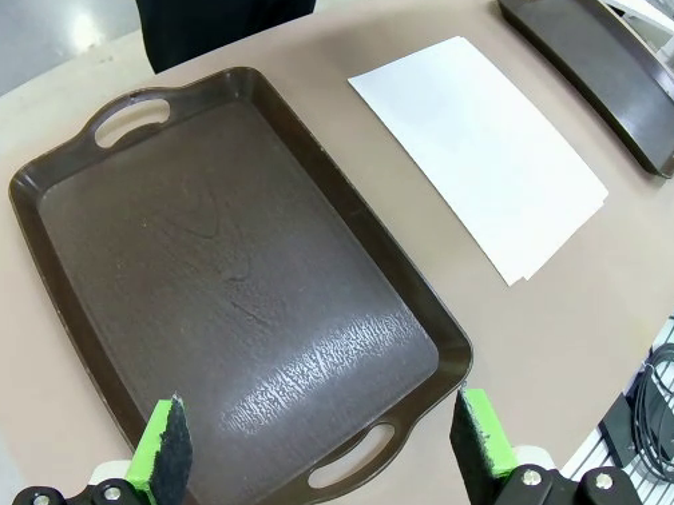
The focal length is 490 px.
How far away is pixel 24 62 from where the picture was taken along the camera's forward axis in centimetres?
148.4

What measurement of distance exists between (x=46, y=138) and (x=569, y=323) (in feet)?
1.962

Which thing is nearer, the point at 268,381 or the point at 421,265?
the point at 268,381

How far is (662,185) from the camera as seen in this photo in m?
0.618

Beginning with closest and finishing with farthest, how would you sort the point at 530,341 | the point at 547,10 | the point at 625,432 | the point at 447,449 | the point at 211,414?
1. the point at 211,414
2. the point at 447,449
3. the point at 530,341
4. the point at 625,432
5. the point at 547,10

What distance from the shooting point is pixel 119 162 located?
0.443m

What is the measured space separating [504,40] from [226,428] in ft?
2.105

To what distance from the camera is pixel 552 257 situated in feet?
1.686

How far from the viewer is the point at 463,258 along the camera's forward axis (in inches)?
19.17

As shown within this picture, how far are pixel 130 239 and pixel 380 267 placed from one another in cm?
23.4

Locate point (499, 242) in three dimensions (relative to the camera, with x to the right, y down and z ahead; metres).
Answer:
(0.176, -0.011, 0.505)

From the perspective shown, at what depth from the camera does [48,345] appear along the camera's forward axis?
1.208 feet

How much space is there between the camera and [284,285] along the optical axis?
16.94 inches

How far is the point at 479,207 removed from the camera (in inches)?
20.33

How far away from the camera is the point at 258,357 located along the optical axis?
401mm

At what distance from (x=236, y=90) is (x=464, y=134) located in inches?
10.63

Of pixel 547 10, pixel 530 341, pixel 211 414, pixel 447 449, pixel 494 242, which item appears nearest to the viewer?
pixel 211 414

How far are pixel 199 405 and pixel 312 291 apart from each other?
14.1cm

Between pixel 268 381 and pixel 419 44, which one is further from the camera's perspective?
pixel 419 44

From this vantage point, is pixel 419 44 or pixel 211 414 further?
pixel 419 44

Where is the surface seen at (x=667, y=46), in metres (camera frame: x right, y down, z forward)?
(1.507, -0.921, 1.672)

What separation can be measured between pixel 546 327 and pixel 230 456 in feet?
1.114

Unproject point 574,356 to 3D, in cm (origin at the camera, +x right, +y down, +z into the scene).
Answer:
(25.8, 11.1, 47.3)
